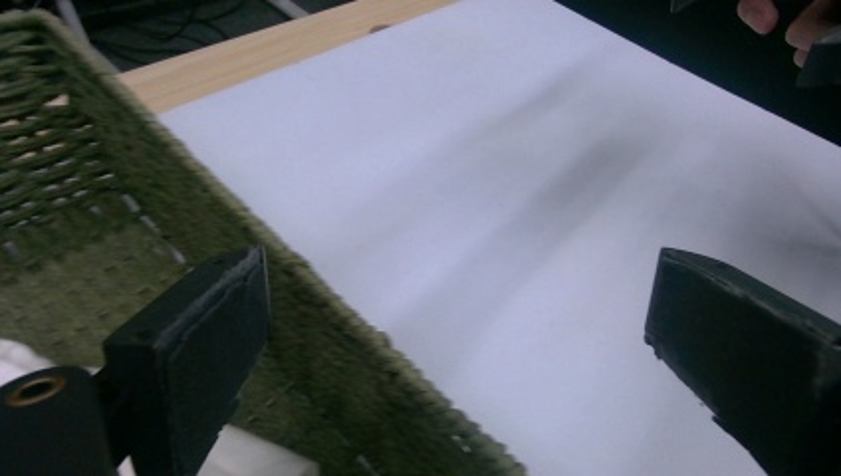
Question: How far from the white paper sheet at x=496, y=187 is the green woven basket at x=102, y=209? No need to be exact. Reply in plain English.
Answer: The actual distance between the green woven basket at x=102, y=209 and the white paper sheet at x=496, y=187 is close to 282 mm.

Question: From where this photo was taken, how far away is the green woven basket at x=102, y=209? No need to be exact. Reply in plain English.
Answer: From where the picture was taken, the green woven basket at x=102, y=209 is about 273 mm away.

